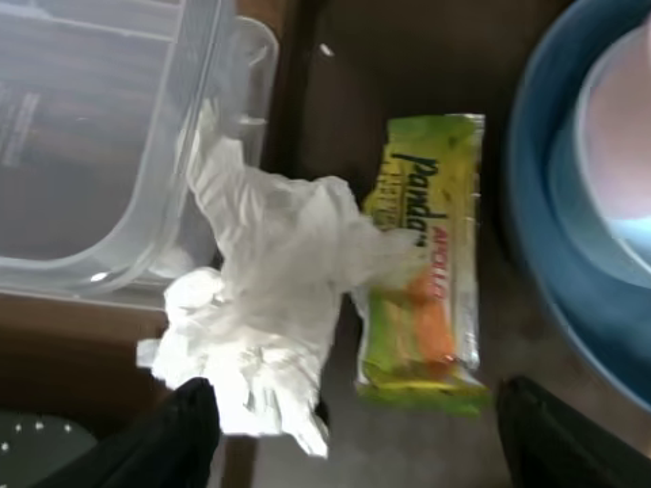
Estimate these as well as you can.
the crumpled white tissue @ (269, 293) camera range (centimetres): 16.6
the yellow-green snack wrapper @ (430, 265) camera range (centimetres): 18.7
the point at (316, 368) camera range (centimetres): 17.4
the point at (11, 195) camera range (centimetres): 19.9
